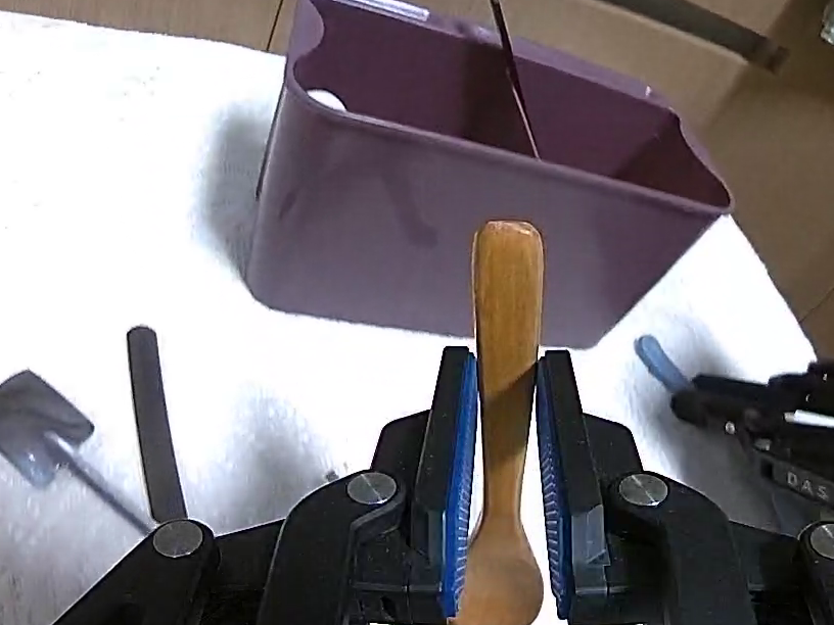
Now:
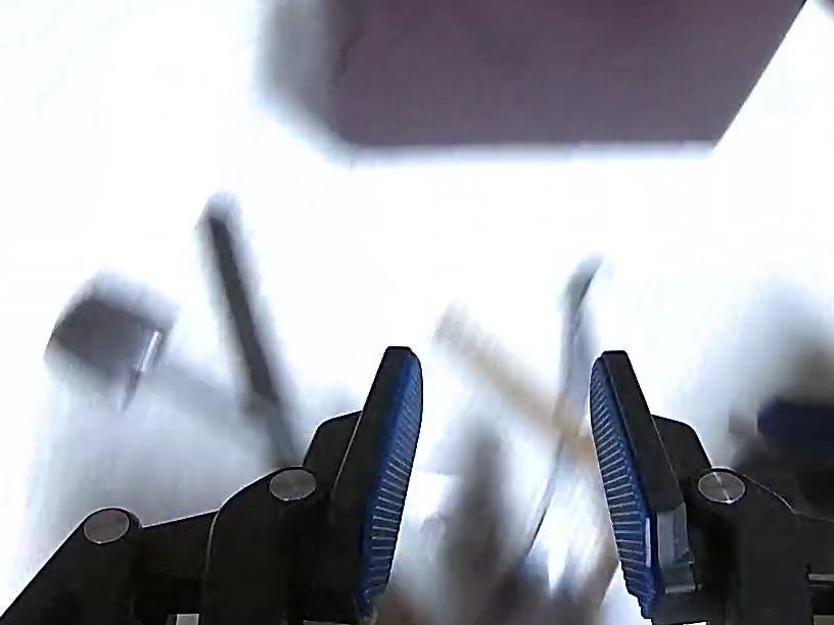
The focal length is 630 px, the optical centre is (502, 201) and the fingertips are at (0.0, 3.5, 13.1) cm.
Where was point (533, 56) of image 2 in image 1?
[447, 252]
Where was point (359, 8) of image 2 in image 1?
[301, 176]
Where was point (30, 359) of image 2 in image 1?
out of view
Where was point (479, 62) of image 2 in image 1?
[398, 248]
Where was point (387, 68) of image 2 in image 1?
[314, 238]
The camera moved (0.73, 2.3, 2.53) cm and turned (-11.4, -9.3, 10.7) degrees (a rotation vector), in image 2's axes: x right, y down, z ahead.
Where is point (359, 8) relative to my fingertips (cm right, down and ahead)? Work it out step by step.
Same point in image 1: (301, 176)
Lens distortion: too large to triangulate
Estimated depth ≈ 17.6 cm
Right of the camera ≈ -4.2 cm
Down from the camera ≈ -5.7 cm
From the fingertips = (right, down, depth) - fingertips = (-4.2, -5.7, 17.6) - (0.0, 3.5, 13.1) = (-4.2, -9.2, 4.5) cm
Between the fingers? no
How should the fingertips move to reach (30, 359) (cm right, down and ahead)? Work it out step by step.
Same point in image 1: out of view, so can't triangulate
Estimated depth ≈ 15.0 cm
Right of the camera ≈ -14.6 cm
Down from the camera ≈ 4.9 cm
From the fingertips = (right, down, depth) - fingertips = (-14.6, 4.9, 15.0) - (0.0, 3.5, 13.1) = (-14.6, 1.4, 1.9) cm
Between the fingers? no
